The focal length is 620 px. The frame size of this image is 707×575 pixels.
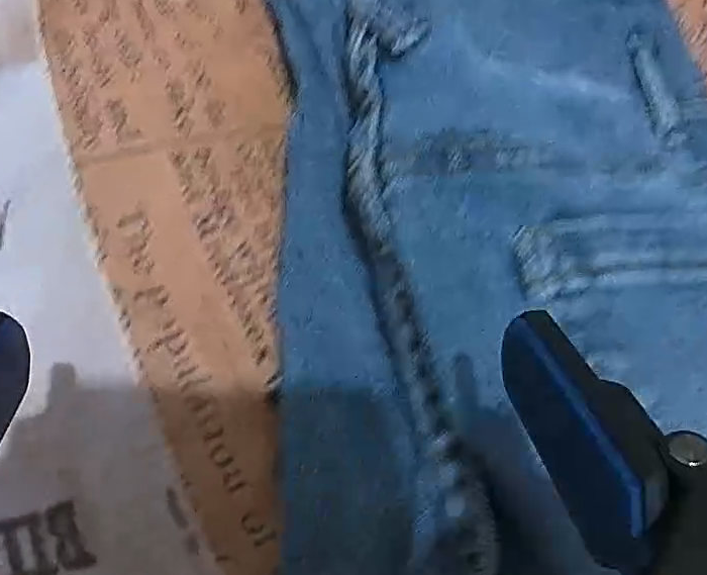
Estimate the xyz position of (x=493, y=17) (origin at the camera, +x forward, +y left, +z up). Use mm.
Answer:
(216, -56, 99)

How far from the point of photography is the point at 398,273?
17.0 centimetres

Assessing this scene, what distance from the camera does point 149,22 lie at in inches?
8.41

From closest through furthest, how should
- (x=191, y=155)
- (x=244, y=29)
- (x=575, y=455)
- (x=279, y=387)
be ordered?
(x=575, y=455) < (x=279, y=387) < (x=191, y=155) < (x=244, y=29)

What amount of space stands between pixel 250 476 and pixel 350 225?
77 mm

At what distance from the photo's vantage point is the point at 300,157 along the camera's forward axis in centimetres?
19.3

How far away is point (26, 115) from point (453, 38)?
153mm

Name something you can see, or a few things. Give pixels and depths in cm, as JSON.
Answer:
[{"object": "cloth", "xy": [161, 64], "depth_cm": 20.8}]

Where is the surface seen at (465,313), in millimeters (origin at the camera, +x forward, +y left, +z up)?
(167, -30, -8)

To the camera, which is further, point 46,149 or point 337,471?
point 46,149

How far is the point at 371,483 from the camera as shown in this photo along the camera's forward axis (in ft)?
0.51

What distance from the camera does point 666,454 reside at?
79 millimetres

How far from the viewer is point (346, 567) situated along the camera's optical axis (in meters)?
0.14

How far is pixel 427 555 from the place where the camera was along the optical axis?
0.472 feet

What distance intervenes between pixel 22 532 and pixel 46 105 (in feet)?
0.46

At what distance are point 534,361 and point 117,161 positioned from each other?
0.14m

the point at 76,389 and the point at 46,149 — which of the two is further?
the point at 46,149

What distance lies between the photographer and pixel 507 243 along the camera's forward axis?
179 millimetres
